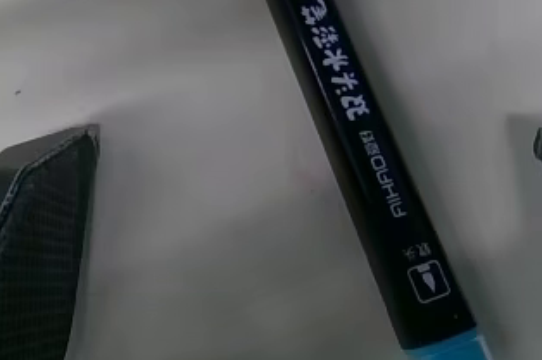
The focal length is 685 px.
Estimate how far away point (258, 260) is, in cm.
10.8
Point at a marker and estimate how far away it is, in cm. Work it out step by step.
Pixel: (341, 78)
Opposite edges: (335, 177), (398, 150)
Size in the image = √((398 − 335)² + (177 − 150)²) = 69 px
True size ≈ 1.1 cm
Distance = focal length × true size ÷ size in the image = 685 × 1.1 ÷ 69 = 10.9 cm
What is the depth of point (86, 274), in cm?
10.3
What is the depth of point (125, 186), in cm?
10.9
